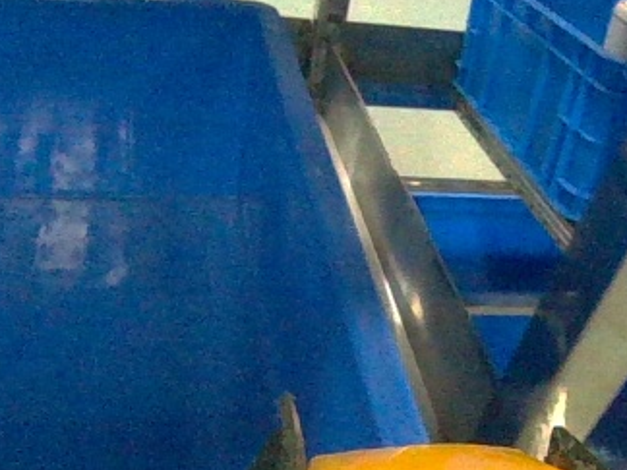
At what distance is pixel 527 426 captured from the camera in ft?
1.229

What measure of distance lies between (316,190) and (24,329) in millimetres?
259

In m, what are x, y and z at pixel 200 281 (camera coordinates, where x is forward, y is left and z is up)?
(0.595, 0.085, -0.036)

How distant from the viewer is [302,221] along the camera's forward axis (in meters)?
0.406

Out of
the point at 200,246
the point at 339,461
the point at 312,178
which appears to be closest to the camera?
the point at 339,461

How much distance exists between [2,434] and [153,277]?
0.552 ft

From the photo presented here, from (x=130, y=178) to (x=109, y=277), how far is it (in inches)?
4.46

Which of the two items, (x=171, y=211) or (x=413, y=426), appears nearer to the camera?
(x=413, y=426)

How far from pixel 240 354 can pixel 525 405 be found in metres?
0.223

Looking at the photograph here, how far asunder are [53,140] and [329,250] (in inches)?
14.57

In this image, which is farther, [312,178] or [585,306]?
[312,178]

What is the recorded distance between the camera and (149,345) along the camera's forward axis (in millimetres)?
536

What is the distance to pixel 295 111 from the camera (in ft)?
1.536

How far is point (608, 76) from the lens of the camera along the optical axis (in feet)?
2.264

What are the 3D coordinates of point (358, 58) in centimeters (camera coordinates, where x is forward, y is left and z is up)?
(109.4, -6.3, 24.2)

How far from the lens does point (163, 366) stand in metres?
0.522

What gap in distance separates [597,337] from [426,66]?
32.87 inches

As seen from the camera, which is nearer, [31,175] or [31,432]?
[31,432]

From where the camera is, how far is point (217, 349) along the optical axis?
54.0 centimetres

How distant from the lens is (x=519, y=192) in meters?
0.904

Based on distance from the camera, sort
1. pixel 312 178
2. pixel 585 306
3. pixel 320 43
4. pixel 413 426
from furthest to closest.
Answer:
pixel 320 43 > pixel 312 178 > pixel 585 306 > pixel 413 426

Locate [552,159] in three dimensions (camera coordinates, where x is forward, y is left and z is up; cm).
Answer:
(79.8, -24.5, 7.7)

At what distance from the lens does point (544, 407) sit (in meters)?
0.361
